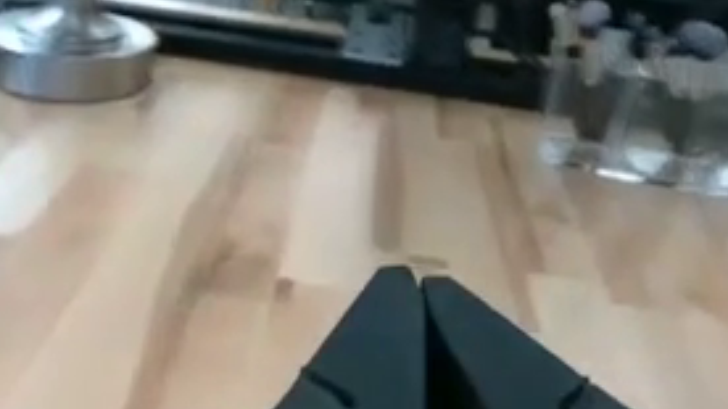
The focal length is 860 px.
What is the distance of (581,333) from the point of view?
0.428m

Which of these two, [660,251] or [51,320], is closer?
[51,320]

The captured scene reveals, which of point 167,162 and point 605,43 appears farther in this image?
point 605,43

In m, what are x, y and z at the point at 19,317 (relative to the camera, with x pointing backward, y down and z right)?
(-0.372, 0.049, -0.150)

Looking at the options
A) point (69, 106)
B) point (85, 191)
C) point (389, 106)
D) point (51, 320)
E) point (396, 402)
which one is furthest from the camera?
point (389, 106)

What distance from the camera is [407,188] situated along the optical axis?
1.799 feet

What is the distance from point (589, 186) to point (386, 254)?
196mm

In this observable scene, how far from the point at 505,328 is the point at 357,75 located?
2.128ft

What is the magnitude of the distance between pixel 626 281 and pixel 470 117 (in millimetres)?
245

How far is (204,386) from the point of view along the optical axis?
351 mm

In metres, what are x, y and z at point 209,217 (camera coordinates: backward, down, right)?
(-0.479, 0.007, -0.087)

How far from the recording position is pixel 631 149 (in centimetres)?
61.9

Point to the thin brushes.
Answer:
(700,48)

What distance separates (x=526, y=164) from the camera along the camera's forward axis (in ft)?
2.016

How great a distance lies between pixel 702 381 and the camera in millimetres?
406

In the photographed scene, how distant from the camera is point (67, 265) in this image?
41.4 centimetres

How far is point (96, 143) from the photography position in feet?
1.782

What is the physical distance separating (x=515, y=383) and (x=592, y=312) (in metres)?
0.387
